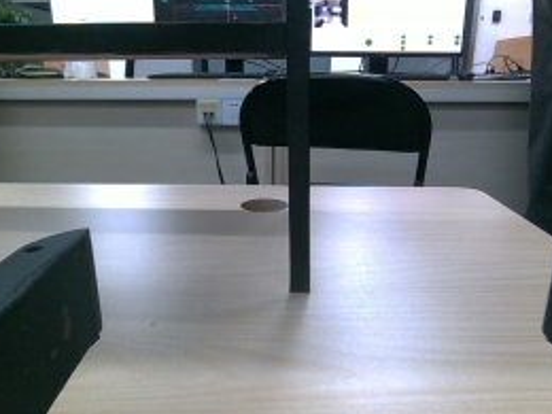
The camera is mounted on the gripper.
Question: Depth estimate for the black chair @ (336,132), please. I need it in cm. Leave out the unit.
Answer: 101.5

Question: For this image, determine the depth of the black rack leg @ (298,173). I need it in cm. Leave out the unit.
Answer: 20.4

Question: Is the spot at pixel (130,90) nearer to the camera than the spot at pixel (173,213), or the other way round?
Answer: spot at pixel (173,213)

Question: Give the depth of the spot at pixel (105,141) relative to the camera. I need it in cm. Leave out the unit.
Answer: 148.9

Question: The black rack leg @ (298,173) from the spot at pixel (453,45), distance? I need it in cm. Leave out the unit.
Answer: 175.8

Question: Tell me how far it is between the black chair @ (336,132) and the spot at pixel (130,90). I need it in cm. Leave out the unit.
Answer: 74.7

